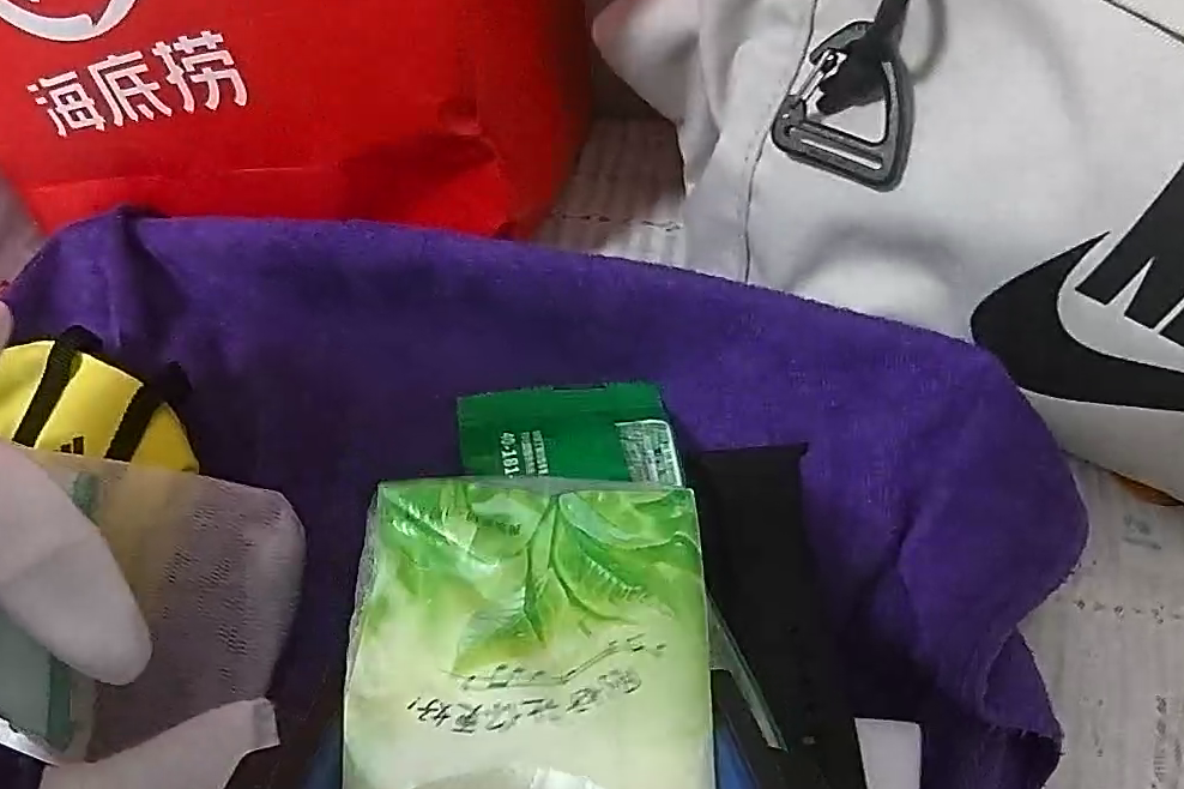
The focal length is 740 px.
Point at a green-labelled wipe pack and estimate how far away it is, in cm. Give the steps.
Pixel: (529, 712)
Edge pixels: (345, 723), (711, 723)
Size in pixels = 711 - 345 = 366 px
Real size: about 5.3 cm
Distance = focal length * real size / size in pixels = 740 * 5.3 / 366 = 10.7 cm
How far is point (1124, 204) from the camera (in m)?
0.113
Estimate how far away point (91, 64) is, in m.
0.168
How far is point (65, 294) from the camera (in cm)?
22.9
